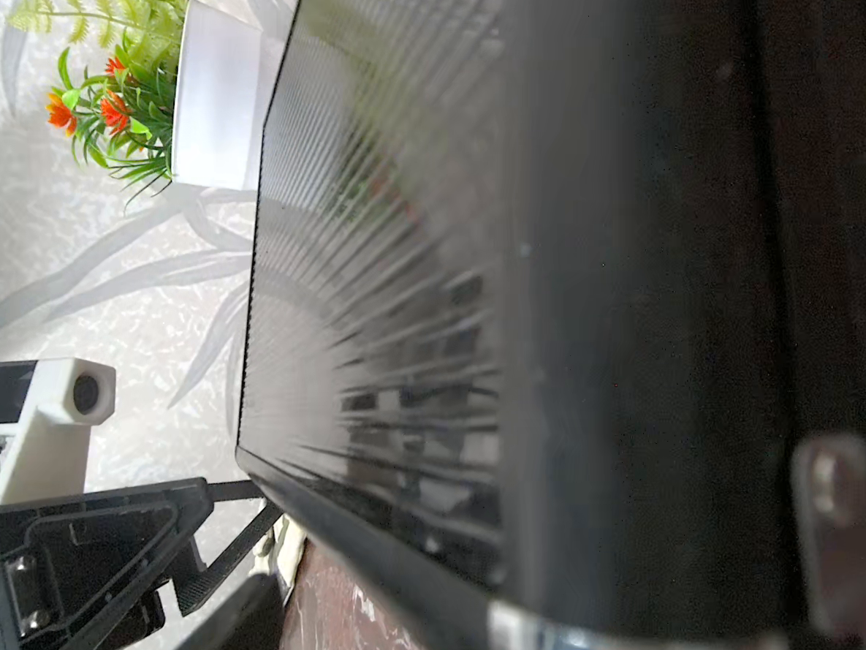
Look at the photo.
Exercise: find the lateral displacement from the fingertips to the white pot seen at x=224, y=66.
0.182 metres left, approximately.
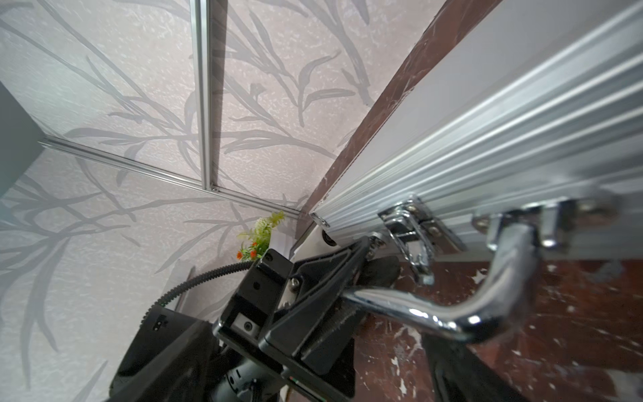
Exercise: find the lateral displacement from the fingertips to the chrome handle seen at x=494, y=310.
0.049 metres right, approximately.
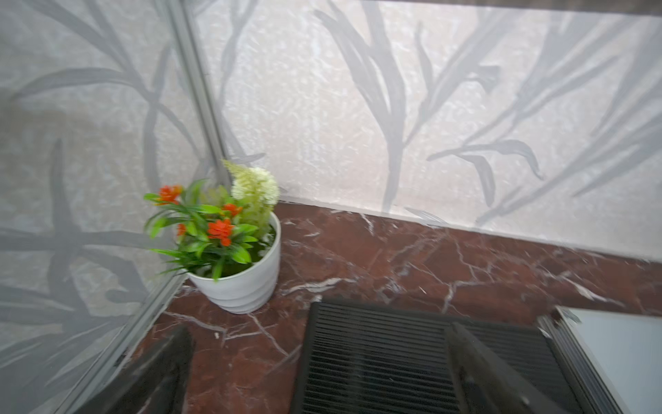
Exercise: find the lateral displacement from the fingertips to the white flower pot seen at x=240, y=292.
0.110 metres left, approximately.
